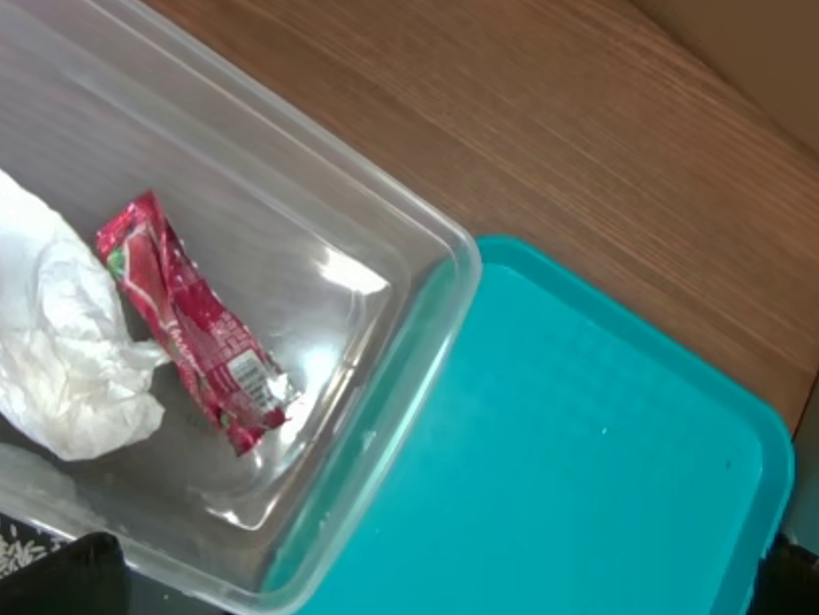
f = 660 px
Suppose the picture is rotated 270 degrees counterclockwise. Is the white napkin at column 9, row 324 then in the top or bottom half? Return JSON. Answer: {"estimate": "top"}
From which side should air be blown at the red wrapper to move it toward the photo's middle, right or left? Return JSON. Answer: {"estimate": "left"}
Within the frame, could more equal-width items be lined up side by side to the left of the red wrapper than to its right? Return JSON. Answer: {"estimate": "no"}
